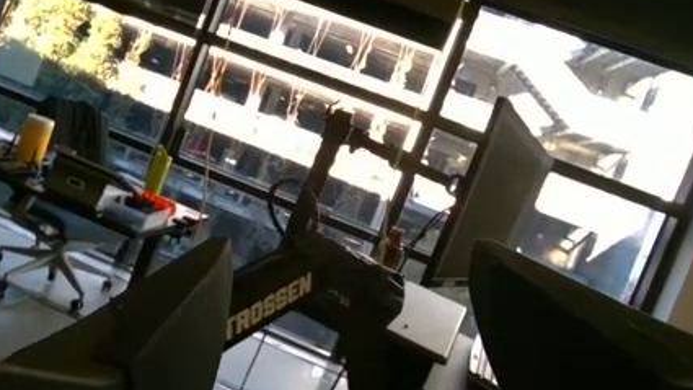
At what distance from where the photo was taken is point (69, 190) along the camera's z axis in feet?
6.340

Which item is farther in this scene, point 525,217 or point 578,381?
point 525,217

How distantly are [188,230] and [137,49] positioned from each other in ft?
5.861

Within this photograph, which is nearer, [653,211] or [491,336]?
[491,336]

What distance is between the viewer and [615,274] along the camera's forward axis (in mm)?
3507

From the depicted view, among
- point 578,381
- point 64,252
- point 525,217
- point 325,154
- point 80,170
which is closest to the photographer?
point 578,381

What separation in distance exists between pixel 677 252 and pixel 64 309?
357.0 centimetres

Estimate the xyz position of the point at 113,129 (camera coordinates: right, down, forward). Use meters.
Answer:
(-1.628, -0.455, 3.536)

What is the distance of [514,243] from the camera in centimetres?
138.9

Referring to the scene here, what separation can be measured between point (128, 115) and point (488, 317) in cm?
380.3

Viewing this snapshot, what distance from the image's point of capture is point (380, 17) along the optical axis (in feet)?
11.026

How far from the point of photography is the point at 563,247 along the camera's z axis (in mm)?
3523

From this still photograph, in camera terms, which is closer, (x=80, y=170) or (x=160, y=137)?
(x=80, y=170)

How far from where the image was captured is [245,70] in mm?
3465

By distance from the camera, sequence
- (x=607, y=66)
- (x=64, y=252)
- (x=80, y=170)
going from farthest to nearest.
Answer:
(x=607, y=66)
(x=64, y=252)
(x=80, y=170)

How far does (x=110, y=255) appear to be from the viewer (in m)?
3.392

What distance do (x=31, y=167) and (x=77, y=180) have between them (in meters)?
0.303

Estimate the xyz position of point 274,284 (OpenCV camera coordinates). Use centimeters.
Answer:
(-5.9, 7.3, 43.1)

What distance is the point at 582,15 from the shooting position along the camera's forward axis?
319.2 cm

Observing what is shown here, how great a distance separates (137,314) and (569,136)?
12.053 feet

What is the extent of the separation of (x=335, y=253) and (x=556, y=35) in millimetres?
3335

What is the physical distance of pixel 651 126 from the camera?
133.19 inches

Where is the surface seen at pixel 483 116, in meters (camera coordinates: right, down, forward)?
(0.870, -0.506, 3.445)
